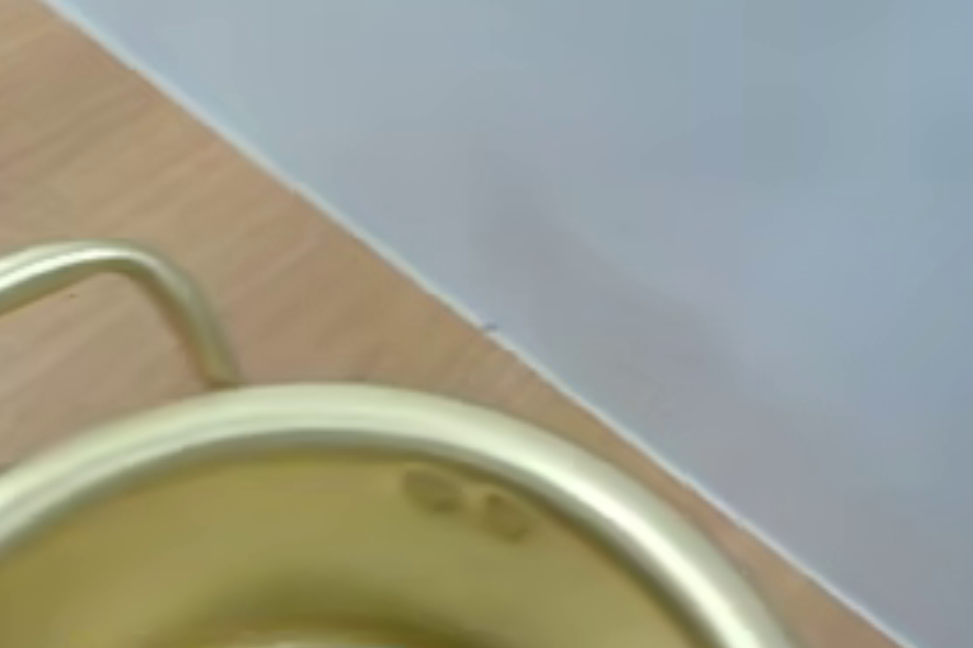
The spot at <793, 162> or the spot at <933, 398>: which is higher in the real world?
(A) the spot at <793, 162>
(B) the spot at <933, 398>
(A)
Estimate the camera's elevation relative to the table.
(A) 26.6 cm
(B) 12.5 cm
(A)
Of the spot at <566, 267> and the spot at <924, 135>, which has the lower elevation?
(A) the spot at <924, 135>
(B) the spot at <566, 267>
(B)
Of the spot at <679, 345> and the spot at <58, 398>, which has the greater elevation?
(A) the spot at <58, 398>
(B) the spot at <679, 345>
(B)
